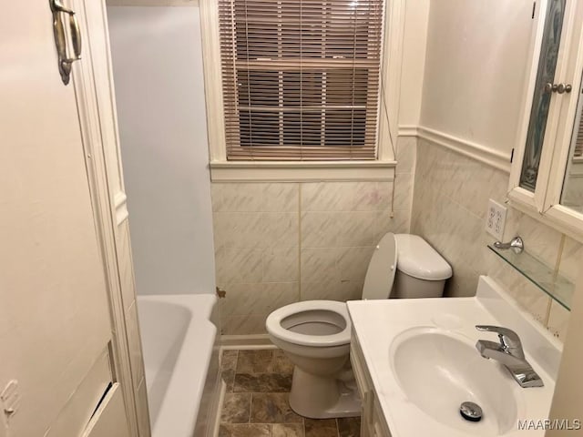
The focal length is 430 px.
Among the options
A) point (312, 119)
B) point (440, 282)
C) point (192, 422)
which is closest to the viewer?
point (192, 422)

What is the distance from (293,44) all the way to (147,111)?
0.77 meters

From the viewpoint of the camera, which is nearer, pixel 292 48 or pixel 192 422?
pixel 192 422

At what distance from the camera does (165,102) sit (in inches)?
79.7

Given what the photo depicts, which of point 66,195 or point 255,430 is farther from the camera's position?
point 255,430

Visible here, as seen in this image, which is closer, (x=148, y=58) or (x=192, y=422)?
(x=192, y=422)

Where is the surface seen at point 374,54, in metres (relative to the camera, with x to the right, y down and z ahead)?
(0.40, -0.79, 2.04)

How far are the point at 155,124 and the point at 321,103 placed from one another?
0.81 metres

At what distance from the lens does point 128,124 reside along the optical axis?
6.75 ft

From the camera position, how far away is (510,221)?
1.28 meters

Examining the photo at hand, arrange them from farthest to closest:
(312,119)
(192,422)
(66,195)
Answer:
(312,119) > (192,422) > (66,195)

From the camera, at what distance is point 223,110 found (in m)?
2.06

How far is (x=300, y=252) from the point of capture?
2291 mm

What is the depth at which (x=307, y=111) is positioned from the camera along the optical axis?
209 centimetres

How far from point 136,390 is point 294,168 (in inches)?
52.4

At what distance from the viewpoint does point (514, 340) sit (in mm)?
1102

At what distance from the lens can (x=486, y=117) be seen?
1.42 m

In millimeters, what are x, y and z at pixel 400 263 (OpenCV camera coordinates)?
(463, 192, 1811)

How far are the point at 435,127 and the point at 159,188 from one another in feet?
4.45

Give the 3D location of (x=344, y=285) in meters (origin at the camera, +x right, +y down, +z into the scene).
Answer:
(0.30, 0.37, 2.37)

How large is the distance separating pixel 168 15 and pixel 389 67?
104cm

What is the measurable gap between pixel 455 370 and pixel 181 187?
151 cm

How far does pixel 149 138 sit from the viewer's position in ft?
6.82
